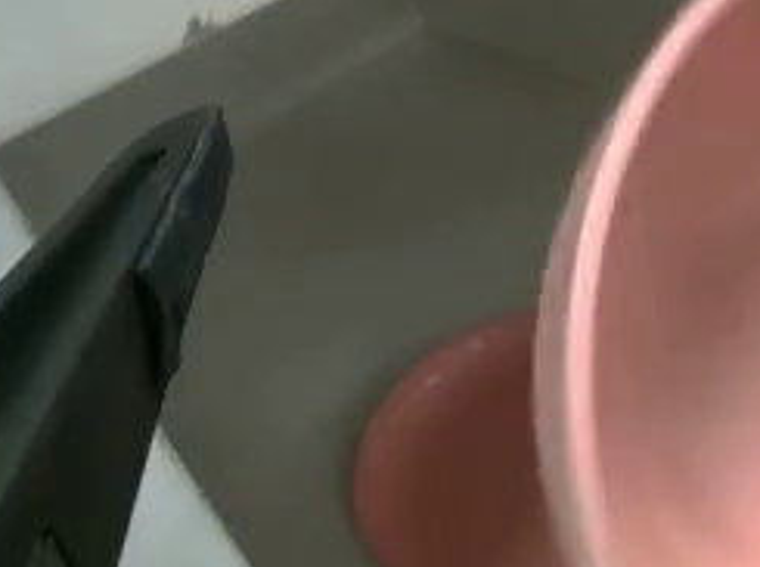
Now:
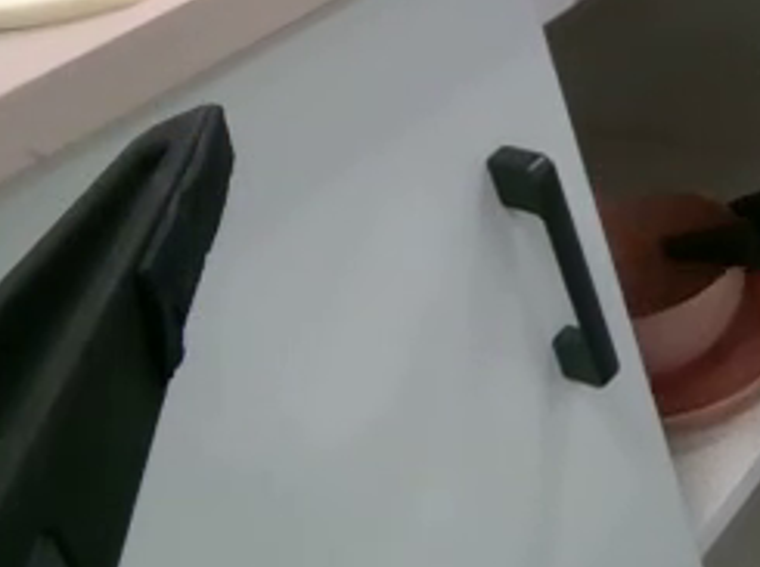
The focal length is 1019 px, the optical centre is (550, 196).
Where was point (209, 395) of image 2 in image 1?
out of view
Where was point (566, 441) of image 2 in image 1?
out of view
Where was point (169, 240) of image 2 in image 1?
on the gripper
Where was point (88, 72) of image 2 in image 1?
out of view
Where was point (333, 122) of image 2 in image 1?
out of view
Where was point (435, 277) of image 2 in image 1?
out of view
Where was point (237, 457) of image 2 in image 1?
out of view
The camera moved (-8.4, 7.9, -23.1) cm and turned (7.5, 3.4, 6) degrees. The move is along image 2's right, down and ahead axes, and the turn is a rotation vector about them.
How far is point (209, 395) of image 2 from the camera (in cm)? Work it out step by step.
In image 1: out of view, so can't triangulate
Depth by eye ≈ 28.4 cm
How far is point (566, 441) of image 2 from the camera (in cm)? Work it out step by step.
In image 1: out of view, so can't triangulate
Depth by eye ≈ 40.3 cm
